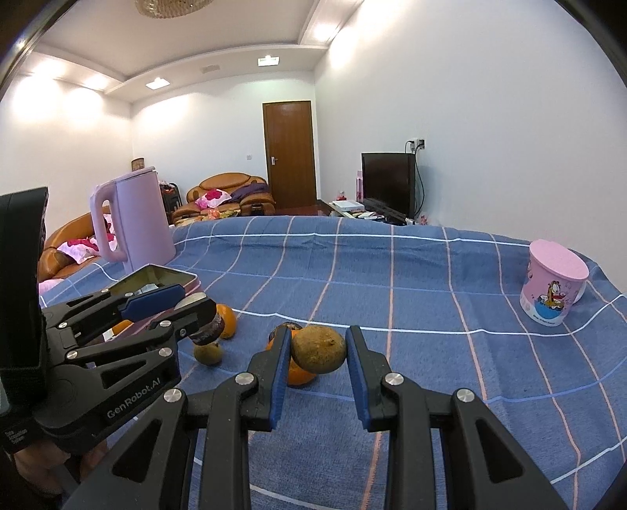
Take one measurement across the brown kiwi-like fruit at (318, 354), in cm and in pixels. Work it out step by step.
True size ≈ 2.3 cm
Opposite edges: (318, 325), (318, 374)
Size in pixels = 374 − 325 = 49 px
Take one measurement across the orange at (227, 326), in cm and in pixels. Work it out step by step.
True size ≈ 3.6 cm
Opposite edges: (225, 304), (229, 338)
Size in pixels = √((229 − 225)² + (338 − 304)²) = 34 px
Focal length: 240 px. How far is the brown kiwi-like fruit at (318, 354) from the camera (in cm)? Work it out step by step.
Depth = focal length × true size ÷ size in pixels = 240 × 2.3 ÷ 49 = 11.3 cm
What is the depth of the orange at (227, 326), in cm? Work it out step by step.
Depth = focal length × true size ÷ size in pixels = 240 × 3.6 ÷ 34 = 25.4 cm
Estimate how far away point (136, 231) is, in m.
0.39
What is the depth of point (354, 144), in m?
2.48
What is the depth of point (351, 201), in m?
2.26
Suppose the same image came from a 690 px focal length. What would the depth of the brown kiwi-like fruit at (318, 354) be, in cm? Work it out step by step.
Depth = focal length × true size ÷ size in pixels = 690 × 2.3 ÷ 49 = 32.4 cm
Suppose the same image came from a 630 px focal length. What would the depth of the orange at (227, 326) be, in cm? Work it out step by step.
Depth = focal length × true size ÷ size in pixels = 630 × 3.6 ÷ 34 = 66.7 cm
